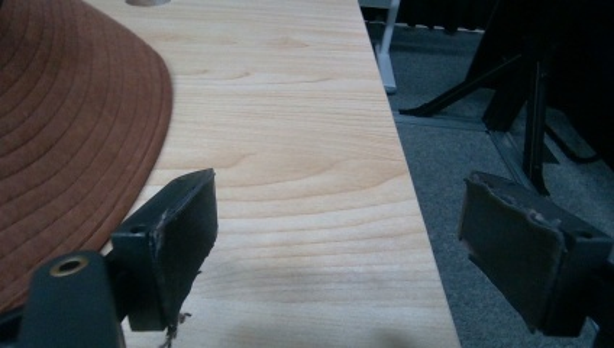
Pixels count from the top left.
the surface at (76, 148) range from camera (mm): 153
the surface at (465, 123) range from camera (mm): 1259
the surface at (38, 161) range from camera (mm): 138
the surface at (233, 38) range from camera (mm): 302
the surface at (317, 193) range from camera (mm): 168
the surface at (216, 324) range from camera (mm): 116
